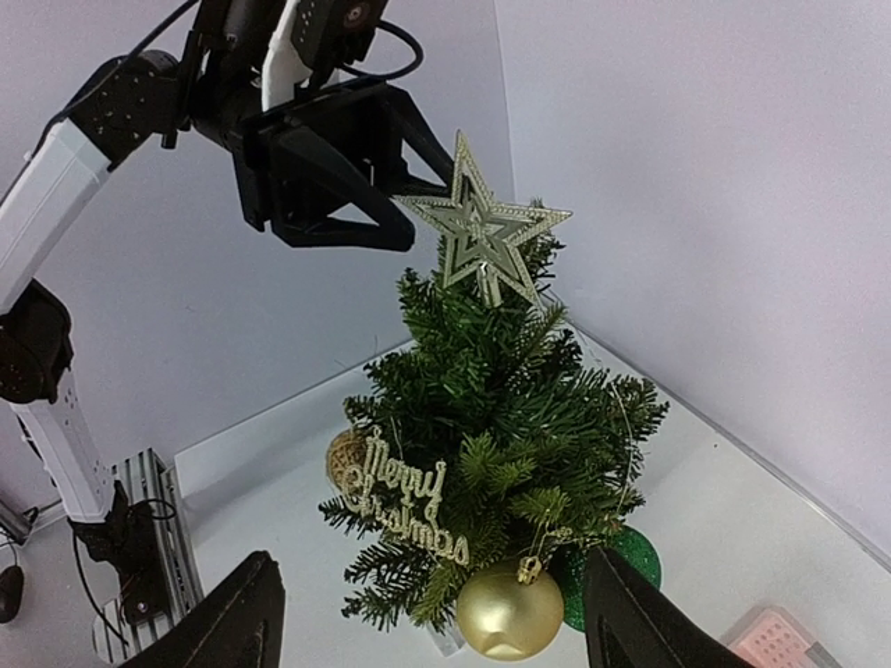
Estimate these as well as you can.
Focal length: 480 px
fingertip distance (the shiny gold bauble at [508, 613]) = 0.146 m
sideways move to the gold star at [482, 223] = Right by 0.024 m
the gold star at [482, 223] depth along approach from fingertips = 0.157 m
